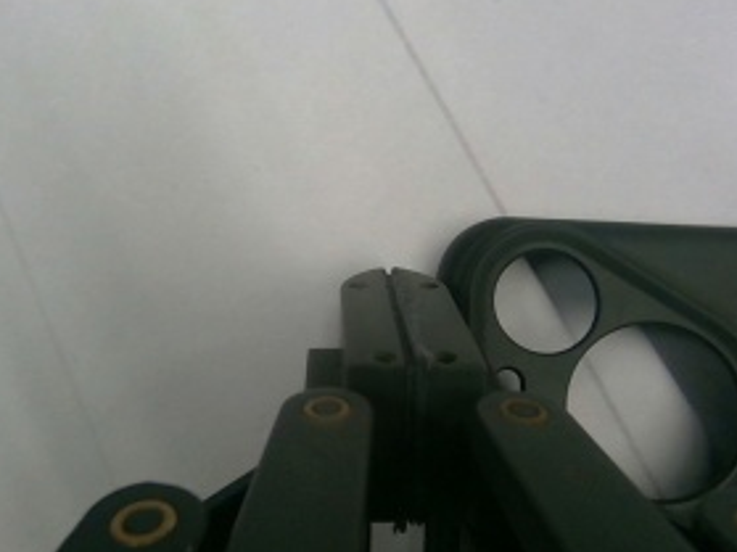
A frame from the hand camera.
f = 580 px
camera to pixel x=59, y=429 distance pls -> 0.109 metres
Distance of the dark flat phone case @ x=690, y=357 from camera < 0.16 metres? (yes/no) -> yes
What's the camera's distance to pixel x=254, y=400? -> 0.110 metres
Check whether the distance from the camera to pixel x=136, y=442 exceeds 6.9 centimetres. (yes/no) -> yes
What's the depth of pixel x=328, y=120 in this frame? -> 0.119 metres
